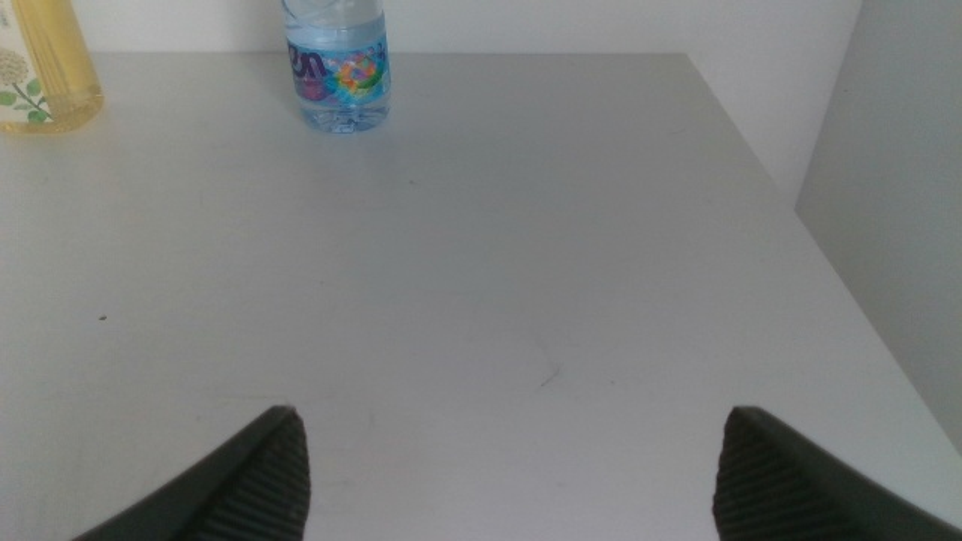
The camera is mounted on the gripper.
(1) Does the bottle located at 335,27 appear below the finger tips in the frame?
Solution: Nope.
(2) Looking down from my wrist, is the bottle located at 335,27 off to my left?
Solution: yep
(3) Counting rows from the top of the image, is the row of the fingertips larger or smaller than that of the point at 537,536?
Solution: The row number is smaller for the fingertips.
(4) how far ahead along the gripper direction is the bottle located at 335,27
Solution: Looking down the gripper's axis, the fingertips are behind the bottle located at 335,27 by 36.0 centimetres.
